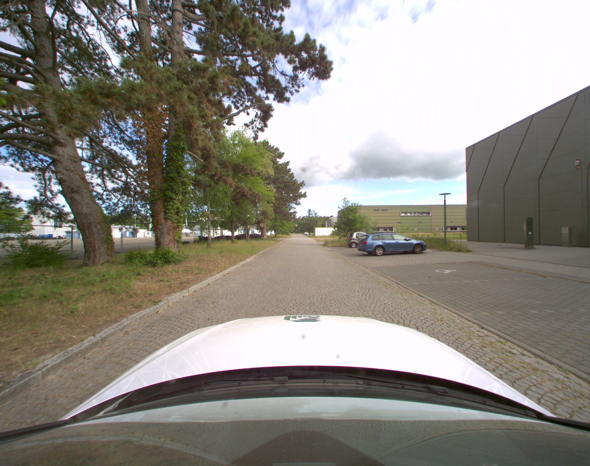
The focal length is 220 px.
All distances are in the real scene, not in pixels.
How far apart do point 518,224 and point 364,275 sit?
62.4 feet

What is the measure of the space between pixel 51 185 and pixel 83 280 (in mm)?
8197

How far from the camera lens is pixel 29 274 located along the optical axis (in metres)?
6.63

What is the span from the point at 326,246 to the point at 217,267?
16.6 metres

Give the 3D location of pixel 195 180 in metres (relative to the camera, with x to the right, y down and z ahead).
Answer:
(-5.10, -2.51, 10.91)

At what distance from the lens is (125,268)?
6.66 meters

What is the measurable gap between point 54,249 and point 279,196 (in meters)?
20.9

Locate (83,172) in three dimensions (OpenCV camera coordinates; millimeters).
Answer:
(-7823, -2132, 8003)

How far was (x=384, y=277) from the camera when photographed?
26.0 feet

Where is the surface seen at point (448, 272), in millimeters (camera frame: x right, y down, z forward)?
(5632, 1507, 8338)

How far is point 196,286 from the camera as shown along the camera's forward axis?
247 inches

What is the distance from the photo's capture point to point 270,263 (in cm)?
1109

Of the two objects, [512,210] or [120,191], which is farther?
[512,210]

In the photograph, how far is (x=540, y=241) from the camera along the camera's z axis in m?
16.5

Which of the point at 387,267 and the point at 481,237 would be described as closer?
the point at 387,267

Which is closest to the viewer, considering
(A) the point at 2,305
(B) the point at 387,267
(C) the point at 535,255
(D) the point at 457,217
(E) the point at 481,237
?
(A) the point at 2,305

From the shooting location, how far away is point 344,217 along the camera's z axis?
1003 inches

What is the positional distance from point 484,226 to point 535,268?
16.4m

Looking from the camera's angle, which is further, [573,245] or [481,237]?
[481,237]

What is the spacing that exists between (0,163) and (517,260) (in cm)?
1912

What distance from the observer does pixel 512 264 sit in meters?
9.17

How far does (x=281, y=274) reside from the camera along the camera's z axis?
26.3 feet

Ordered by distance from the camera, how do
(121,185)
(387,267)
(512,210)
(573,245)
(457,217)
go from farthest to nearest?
1. (457,217)
2. (512,210)
3. (573,245)
4. (121,185)
5. (387,267)
